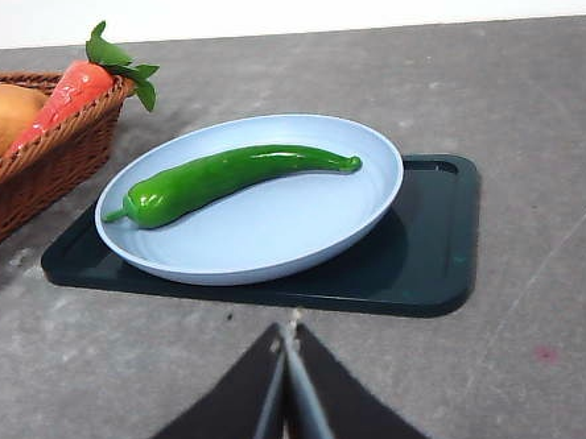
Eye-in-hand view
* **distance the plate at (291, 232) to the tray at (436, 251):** 3.5 inches
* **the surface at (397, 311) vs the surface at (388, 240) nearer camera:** the surface at (397, 311)
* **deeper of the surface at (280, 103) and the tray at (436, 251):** the surface at (280, 103)
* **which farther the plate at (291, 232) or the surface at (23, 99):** the surface at (23, 99)
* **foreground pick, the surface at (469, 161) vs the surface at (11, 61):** the surface at (469, 161)
